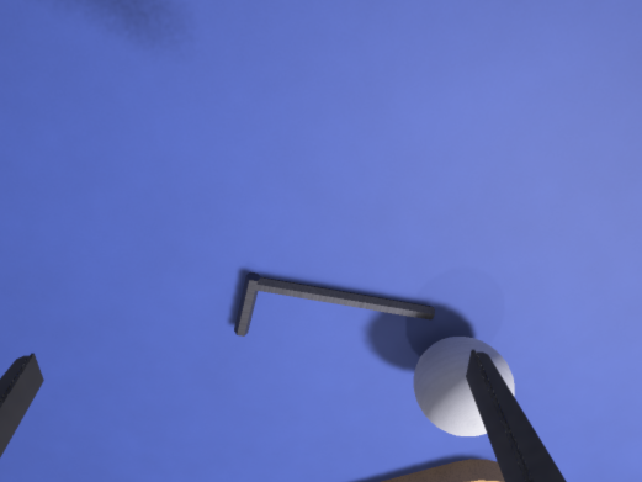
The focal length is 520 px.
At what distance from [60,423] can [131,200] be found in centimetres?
13.5

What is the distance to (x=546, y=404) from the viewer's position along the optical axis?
0.260 m

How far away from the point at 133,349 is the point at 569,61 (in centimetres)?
19.9

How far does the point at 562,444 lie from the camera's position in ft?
0.911

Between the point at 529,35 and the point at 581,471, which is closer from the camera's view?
the point at 529,35

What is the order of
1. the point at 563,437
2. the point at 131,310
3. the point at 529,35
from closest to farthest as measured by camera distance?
the point at 529,35 < the point at 131,310 < the point at 563,437

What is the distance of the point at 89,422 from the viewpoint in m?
0.250

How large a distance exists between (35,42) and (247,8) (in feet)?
0.215

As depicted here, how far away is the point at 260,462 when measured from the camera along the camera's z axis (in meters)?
0.274

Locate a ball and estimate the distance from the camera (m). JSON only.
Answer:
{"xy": [450, 385], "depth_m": 0.202}

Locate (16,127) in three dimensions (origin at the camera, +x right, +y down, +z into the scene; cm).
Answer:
(-10.1, -3.8, 16.9)

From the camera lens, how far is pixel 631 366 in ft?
0.813

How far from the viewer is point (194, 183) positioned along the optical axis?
0.184m

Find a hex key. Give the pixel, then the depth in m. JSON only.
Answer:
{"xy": [318, 295], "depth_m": 0.208}

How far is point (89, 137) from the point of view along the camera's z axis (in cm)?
17.2

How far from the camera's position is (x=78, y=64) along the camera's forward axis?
0.523 ft

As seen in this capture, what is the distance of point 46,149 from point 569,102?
17.6cm

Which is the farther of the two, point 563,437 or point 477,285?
point 563,437

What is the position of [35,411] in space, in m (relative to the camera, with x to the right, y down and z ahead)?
(-0.137, 0.081, 0.243)
